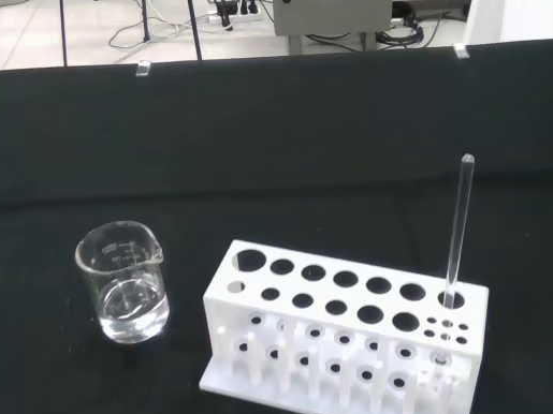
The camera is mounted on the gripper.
### What depth does the camera see the spot at (x=415, y=386) at?
The depth is 51.3 centimeters.

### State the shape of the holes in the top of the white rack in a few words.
Round, circular holes

### From the camera's point of view, is the rack located at (x=343, y=353) or the rod located at (x=457, y=230) farther away?
The rack is further.

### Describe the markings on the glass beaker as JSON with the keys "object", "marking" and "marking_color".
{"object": "beaker", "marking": "printed markings near the upper part", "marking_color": "white"}

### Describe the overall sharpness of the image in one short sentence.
The image is slightly soft, but the main objects are easy to make out.

### How far is the spot at (x=550, y=255) from where the picture was taken?
68.2 centimeters.

### How far away from the viewer does the spot at (x=305, y=1) sit?
About 241.8 centimeters from the camera.

